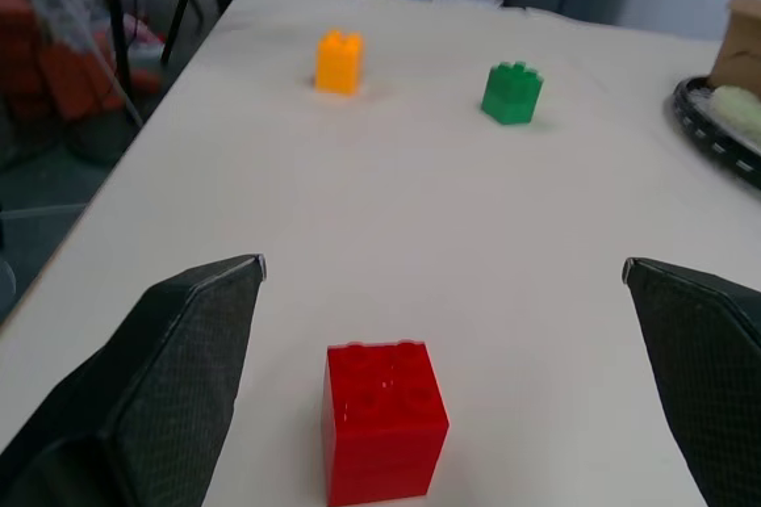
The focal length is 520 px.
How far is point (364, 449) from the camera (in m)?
0.134
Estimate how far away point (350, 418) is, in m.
0.133
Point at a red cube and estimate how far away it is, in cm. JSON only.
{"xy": [384, 417], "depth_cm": 13.5}
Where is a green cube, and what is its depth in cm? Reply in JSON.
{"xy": [513, 89], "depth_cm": 38.7}
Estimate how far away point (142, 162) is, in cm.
28.5
